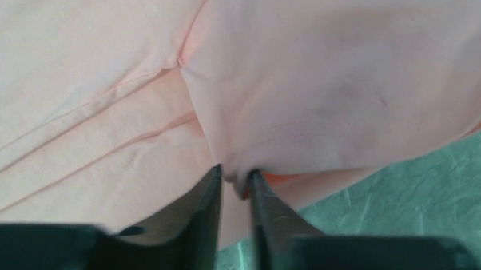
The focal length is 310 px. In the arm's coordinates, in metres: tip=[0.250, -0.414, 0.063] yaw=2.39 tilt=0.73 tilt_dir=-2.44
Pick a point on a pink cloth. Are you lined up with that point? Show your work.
Pink cloth: pixel (321, 63)
Where the gripper would land if lowered vertically: (234, 168)
Gap right in the picture ≈ 0.049 m
Gap up in the picture ≈ 0.055 m
Picture right, in the arm's axes = (cos(yaw), sin(yaw)) = (cos(2.39), sin(2.39)) = (-0.731, 0.683)
Picture up, in the arm's axes = (-sin(yaw), cos(yaw)) = (-0.683, -0.731)
Move = gap right × picture right + gap up × picture up = 0.049 × (-0.731, 0.683) + 0.055 × (-0.683, -0.731) = (-0.073, -0.007) m
Goal = tip + move = (0.250, -0.414) + (-0.073, -0.007) = (0.177, -0.421) m
Length of the move = √((-0.073)² + (-0.007)²) = 0.073 m
Lined up (within 0.02 m)? 0.073 ≥ 0.02, so no
